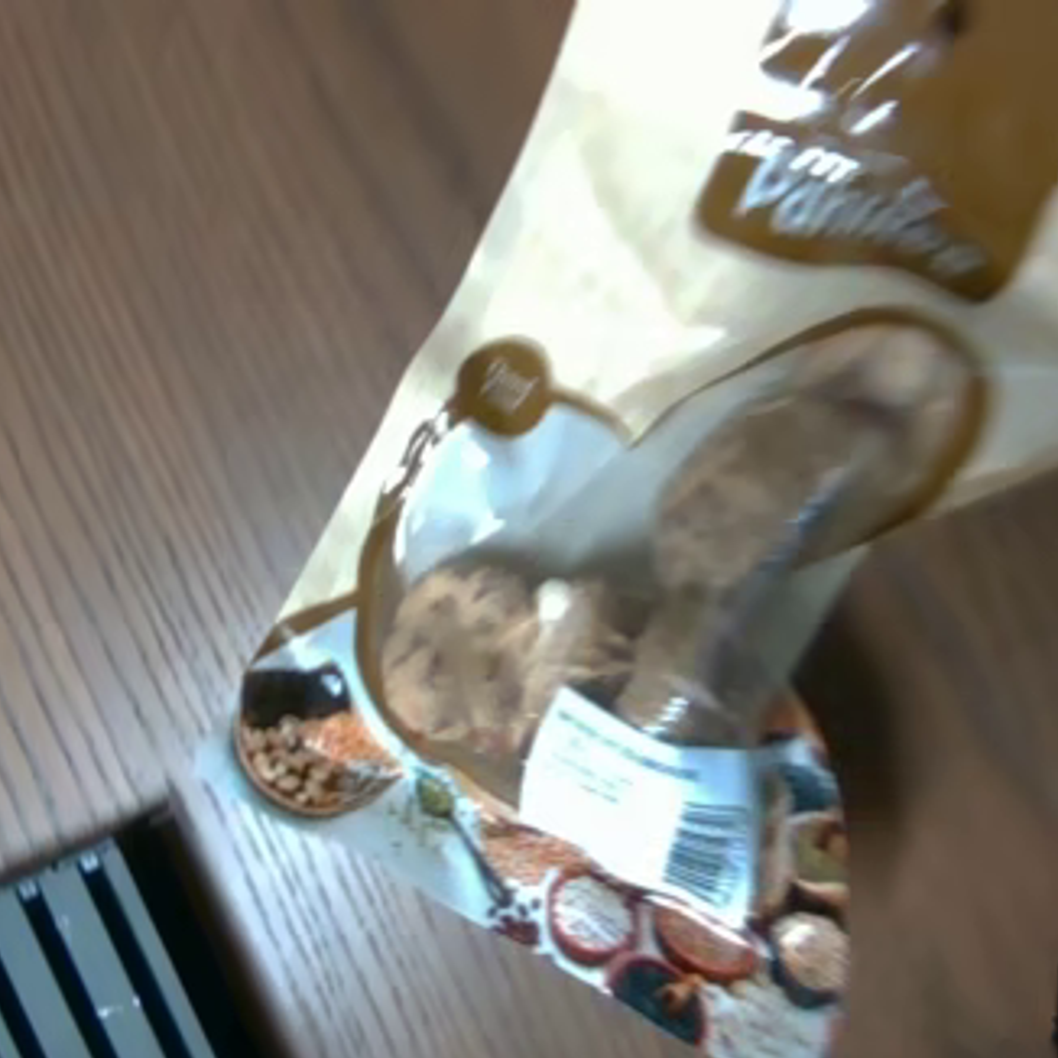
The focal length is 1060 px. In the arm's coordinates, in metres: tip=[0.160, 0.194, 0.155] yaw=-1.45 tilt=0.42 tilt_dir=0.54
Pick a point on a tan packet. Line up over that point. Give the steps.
Tan packet: at (907, 238)
Where the gripper would land: (543, 713)
Gap right in the image ≈ 0.071 m
Gap up in the image ≈ 0.097 m
Image right, in the arm's axes = (cos(yaw), sin(yaw)) = (cos(-1.45), sin(-1.45)) = (0.121, -0.993)
Image up, in the arm's axes = (-sin(yaw), cos(yaw)) = (0.993, 0.121)
Move = gap right * image right + gap up * image up = 0.071 * (0.121, -0.993) + 0.097 * (0.993, 0.121) = (0.105, -0.059) m
Target = tip + move = (0.160, 0.194) + (0.105, -0.059) = (0.265, 0.135) m
Distance to move = sqrt(0.105^2 + (-0.059)^2) = 0.120 m
Lined up before moving (within 0.02 m)? 0.120 >= 0.02, so no
